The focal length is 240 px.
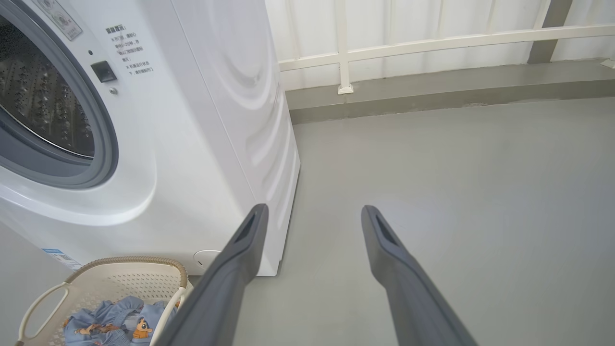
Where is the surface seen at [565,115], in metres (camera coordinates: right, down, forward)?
(0.846, -0.191, 0.734)

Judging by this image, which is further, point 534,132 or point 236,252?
point 534,132

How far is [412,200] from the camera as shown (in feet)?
1.94

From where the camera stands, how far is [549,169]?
0.57 metres

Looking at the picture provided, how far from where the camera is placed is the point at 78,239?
46.7cm

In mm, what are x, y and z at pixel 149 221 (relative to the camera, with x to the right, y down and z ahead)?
(-266, 83, 396)

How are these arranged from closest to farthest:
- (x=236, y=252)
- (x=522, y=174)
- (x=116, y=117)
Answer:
(x=236, y=252)
(x=116, y=117)
(x=522, y=174)

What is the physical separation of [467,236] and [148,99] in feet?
1.95

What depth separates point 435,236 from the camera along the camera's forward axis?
0.50 meters

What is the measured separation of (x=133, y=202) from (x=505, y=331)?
0.63 meters

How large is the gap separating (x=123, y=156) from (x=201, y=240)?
183mm

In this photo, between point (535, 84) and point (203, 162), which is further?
point (535, 84)

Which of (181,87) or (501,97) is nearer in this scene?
(181,87)

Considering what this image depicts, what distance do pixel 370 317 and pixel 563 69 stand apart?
3.713 ft

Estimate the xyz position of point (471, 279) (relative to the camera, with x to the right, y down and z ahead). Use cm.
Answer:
(29.6, 19.3, 42.1)

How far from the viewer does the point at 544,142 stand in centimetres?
65.6

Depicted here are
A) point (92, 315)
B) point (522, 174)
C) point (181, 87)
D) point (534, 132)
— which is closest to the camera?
point (181, 87)

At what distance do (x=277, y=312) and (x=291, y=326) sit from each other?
3.9 cm

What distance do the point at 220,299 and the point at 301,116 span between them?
0.96 metres

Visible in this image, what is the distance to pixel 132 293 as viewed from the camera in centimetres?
50.1

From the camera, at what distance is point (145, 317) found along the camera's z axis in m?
0.35

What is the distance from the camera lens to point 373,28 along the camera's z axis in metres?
0.89

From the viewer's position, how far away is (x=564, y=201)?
49.8 cm
